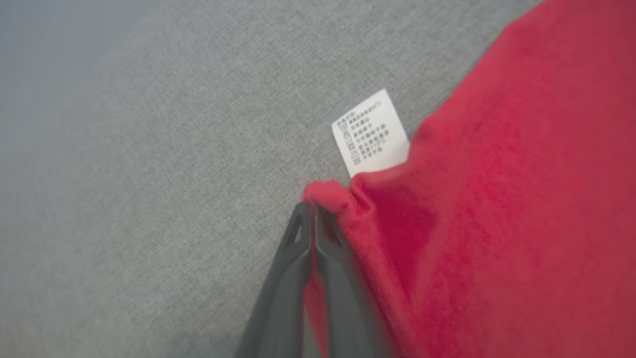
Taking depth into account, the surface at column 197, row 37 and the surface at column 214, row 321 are 14.9 cm apart.
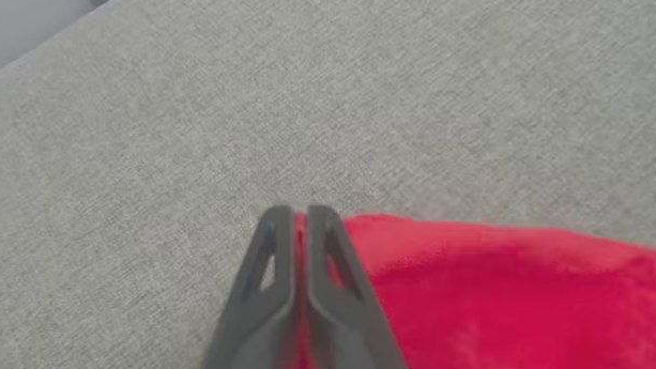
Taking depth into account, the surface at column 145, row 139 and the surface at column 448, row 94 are 11.0 cm apart.
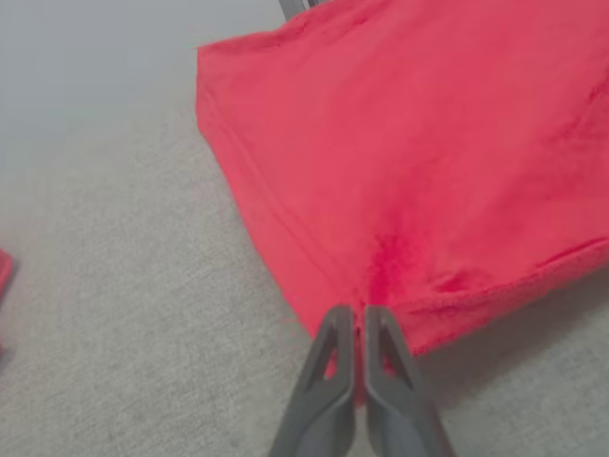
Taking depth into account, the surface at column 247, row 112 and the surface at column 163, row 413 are 15.2 cm apart.
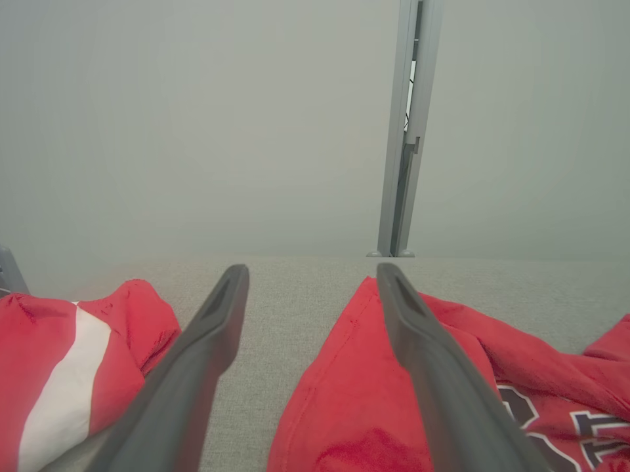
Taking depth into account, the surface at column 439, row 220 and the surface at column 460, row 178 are 10.1 cm apart.
